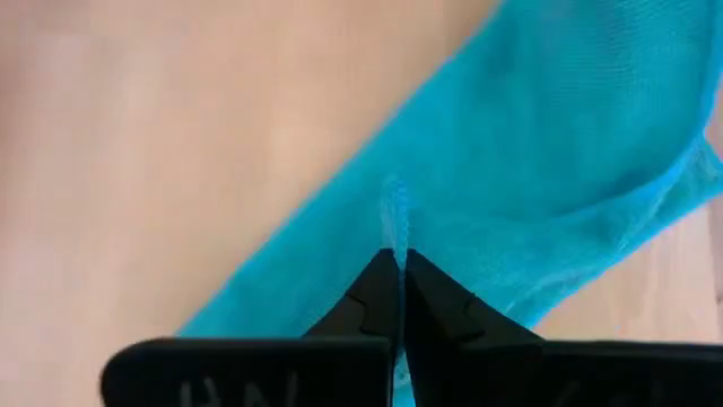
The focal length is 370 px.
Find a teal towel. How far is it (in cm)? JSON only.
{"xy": [540, 158], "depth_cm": 19.2}
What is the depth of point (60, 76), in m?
0.204
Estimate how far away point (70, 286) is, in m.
0.186
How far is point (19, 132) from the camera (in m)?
0.199
